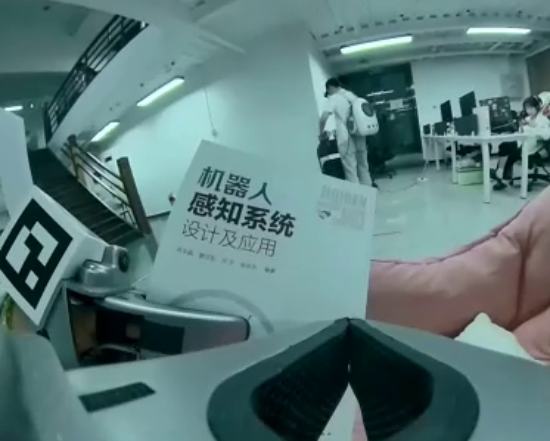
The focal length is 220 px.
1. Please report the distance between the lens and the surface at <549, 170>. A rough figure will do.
Maybe 1.33 metres.
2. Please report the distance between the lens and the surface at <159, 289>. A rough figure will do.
Maybe 0.18 metres.
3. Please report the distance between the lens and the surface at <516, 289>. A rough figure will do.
Maybe 0.25 metres.
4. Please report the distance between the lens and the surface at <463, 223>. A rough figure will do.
Maybe 1.46 metres.
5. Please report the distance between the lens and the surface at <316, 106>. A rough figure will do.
Maybe 2.97 metres.
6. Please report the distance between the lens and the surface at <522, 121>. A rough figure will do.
Maybe 1.29 metres.
